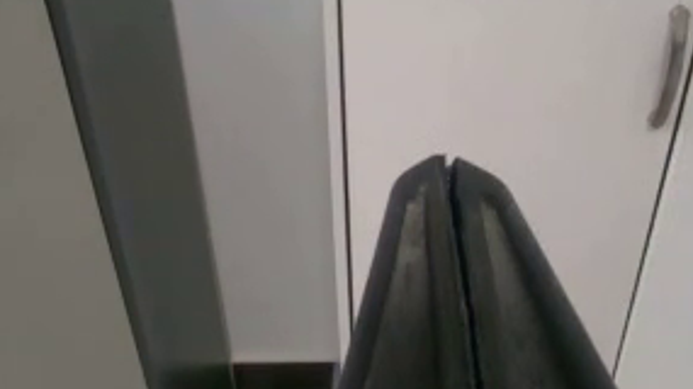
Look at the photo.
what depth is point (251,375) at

about 107.9cm

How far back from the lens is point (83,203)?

about 59.2cm

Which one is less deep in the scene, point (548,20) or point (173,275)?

point (548,20)

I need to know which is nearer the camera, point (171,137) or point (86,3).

point (86,3)

